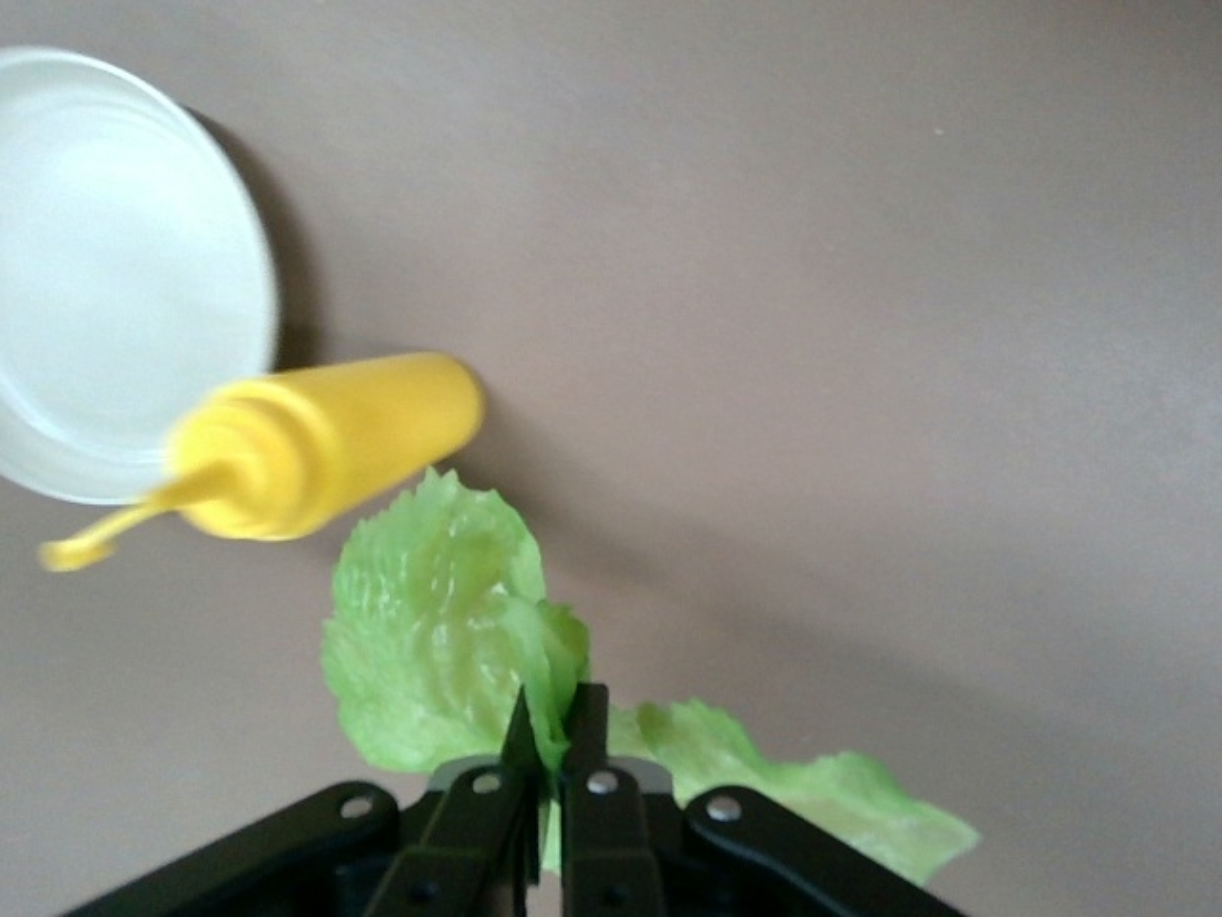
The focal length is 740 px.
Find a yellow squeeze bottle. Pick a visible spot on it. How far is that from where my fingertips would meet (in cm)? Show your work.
Where the fingertips would meet: at (567, 731), depth: about 16.4 cm
Yellow squeeze bottle: at (294, 447), depth: about 20.2 cm
Forward = object depth - fingertip depth = 20.2 - 16.4 = 3.8 cm
Right of the fingertips: about -7.7 cm
Down from the fingertips: about -6.4 cm
Distance = sqrt(forward^2 + right^2 + down^2) = sqrt(3.8^2 + (-7.7)^2 + (-6.4)^2) = 10.7 cm
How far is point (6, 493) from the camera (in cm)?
37.0
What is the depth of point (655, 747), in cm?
17.7
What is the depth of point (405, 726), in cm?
18.4
